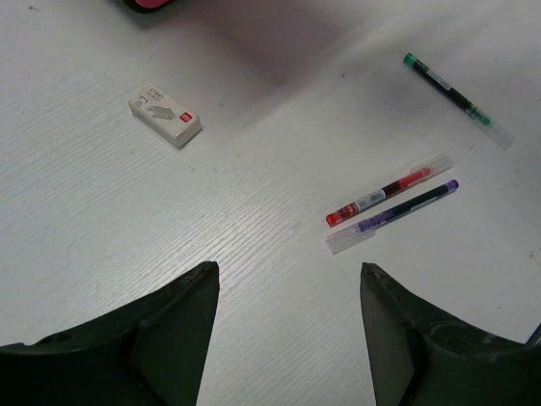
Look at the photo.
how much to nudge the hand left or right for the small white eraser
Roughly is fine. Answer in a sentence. The horizontal offset in the image from the tool tip to the small white eraser is 0.12 metres to the left.
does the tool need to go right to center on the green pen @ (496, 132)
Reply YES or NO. YES.
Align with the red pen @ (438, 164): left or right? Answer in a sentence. Compared with the jaws, the red pen @ (438, 164) is off to the right.
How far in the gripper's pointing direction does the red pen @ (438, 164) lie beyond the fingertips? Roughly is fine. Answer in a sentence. In the pointing direction, the distance still to close between the jaws and the red pen @ (438, 164) is 0.20 metres.
